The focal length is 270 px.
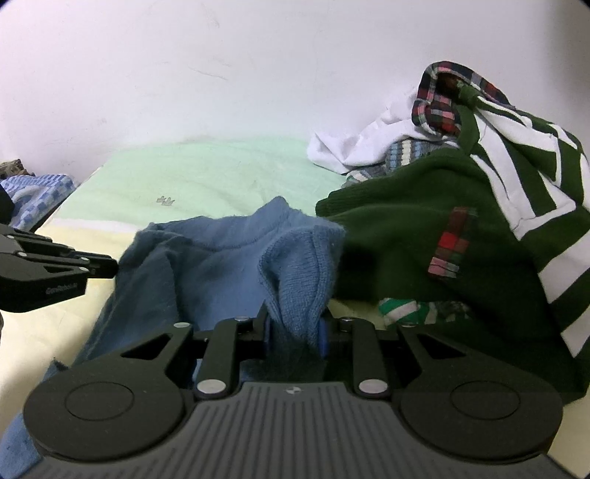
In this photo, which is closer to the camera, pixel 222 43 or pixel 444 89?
pixel 444 89

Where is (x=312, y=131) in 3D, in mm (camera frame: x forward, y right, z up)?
(410, 28, 168)

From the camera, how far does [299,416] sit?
4.6 centimetres

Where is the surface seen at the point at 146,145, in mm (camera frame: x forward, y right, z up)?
(467, -293, 186)

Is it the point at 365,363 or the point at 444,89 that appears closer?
the point at 365,363

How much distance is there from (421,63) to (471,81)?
119mm

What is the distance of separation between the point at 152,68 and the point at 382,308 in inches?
19.31

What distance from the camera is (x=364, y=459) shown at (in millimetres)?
35

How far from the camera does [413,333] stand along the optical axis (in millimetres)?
76

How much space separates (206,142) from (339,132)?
228 millimetres

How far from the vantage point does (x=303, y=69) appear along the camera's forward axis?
345 mm

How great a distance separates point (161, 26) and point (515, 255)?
21.37 inches

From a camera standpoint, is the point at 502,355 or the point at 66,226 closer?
the point at 502,355

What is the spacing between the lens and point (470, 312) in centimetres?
18.2

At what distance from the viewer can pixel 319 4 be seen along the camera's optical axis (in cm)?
27.2

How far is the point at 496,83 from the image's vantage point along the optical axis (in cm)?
28.5

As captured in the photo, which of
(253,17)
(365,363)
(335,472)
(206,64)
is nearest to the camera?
(335,472)

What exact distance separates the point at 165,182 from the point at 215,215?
0.420 ft

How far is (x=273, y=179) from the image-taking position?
36.2cm

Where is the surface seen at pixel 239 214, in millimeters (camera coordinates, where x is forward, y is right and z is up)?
(313, -64, 29)

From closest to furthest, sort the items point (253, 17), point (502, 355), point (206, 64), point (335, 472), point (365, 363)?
point (335, 472) → point (365, 363) → point (502, 355) → point (253, 17) → point (206, 64)

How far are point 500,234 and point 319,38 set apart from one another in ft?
1.09

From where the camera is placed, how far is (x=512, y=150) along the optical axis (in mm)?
189
